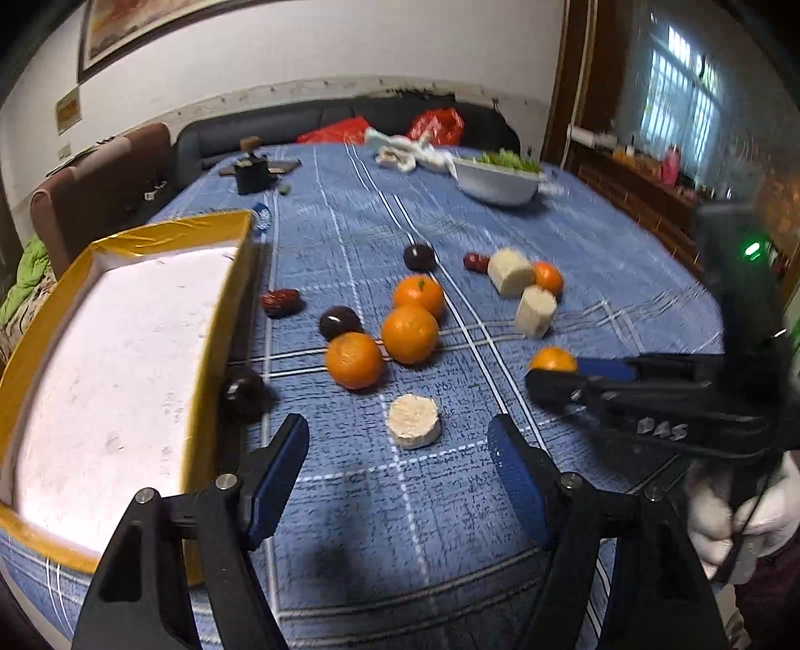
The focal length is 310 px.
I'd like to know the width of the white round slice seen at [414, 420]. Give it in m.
0.027

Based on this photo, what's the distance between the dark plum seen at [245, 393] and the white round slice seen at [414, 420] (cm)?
9.3

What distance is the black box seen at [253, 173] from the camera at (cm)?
38.4

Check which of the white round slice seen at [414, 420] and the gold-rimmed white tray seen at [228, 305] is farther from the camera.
gold-rimmed white tray

